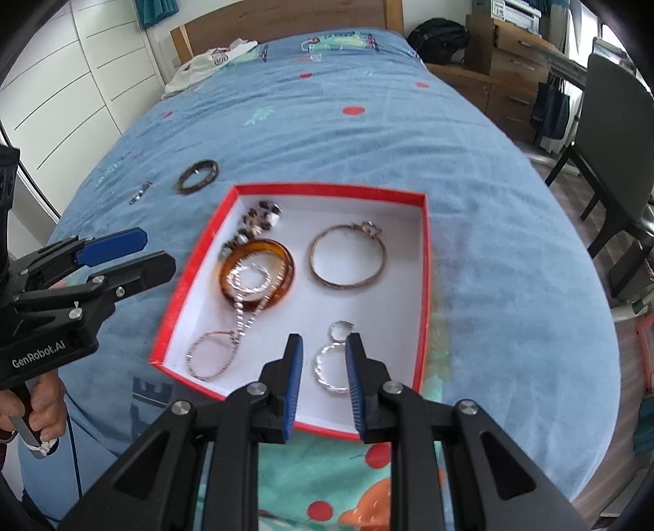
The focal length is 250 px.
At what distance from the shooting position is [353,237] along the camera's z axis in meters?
0.238

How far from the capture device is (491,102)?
3.284 feet

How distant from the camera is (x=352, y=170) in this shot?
0.292 meters

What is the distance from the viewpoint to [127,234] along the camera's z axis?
0.140m

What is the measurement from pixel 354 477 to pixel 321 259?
7.37 inches

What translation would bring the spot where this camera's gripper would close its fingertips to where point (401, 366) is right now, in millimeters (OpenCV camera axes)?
(57, 32, 44)

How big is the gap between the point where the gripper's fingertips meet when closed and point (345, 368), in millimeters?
64

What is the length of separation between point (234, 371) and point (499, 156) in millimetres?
453

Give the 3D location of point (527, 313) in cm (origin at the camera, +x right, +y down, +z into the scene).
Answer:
(17.8, 3.3, 16.4)

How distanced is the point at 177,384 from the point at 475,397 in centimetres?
25.1

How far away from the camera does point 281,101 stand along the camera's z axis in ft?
1.573

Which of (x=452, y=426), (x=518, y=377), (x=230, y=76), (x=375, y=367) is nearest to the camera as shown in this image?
(x=452, y=426)

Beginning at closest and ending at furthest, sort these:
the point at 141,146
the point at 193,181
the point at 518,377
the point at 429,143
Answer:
the point at 518,377, the point at 429,143, the point at 193,181, the point at 141,146

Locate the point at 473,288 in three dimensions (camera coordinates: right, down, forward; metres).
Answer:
(0.127, 0.011, 0.186)

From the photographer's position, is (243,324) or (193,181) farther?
(193,181)

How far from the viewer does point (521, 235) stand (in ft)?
0.672

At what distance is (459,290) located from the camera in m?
0.189

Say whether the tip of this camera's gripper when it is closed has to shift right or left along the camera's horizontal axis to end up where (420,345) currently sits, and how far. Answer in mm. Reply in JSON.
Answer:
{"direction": "right", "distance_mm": 63}

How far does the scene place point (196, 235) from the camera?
0.870 feet

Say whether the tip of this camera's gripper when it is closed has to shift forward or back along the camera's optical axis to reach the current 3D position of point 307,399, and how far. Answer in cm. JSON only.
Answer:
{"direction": "forward", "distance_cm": 4.5}

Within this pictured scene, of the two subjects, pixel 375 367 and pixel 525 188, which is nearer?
pixel 375 367

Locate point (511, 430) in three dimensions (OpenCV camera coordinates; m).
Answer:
(0.140, 0.116, 0.120)

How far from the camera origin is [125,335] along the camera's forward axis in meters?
0.220

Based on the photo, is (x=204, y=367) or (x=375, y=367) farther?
(x=204, y=367)

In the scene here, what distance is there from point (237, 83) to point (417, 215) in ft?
2.946

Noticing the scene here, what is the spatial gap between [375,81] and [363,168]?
451mm

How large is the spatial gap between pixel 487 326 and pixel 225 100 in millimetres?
811
